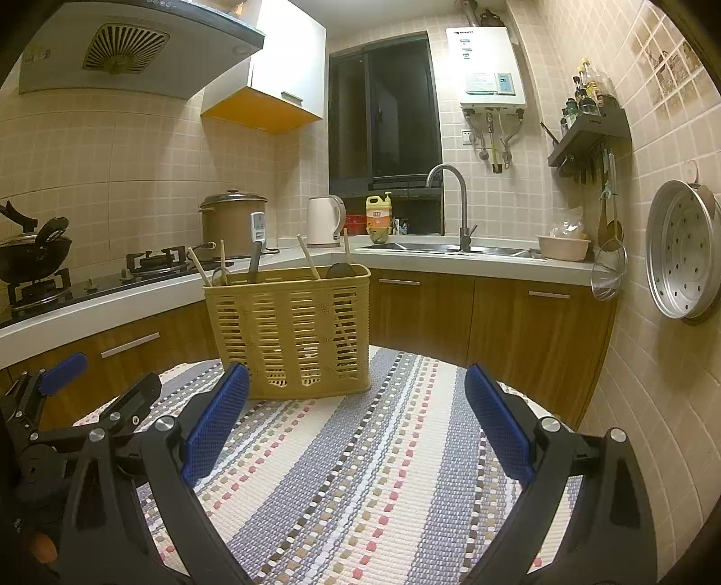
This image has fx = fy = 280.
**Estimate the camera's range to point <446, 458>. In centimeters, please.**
21.7 cm or so.

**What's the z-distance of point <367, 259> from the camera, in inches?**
Point <367, 259> sits about 37.2 in away.

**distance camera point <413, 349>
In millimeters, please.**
That's 950 mm.

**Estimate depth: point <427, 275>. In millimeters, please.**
It's roughly 869 mm from the lens.

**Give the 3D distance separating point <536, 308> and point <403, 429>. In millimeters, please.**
Around 695 mm, point to point.

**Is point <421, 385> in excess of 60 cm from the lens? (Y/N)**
N

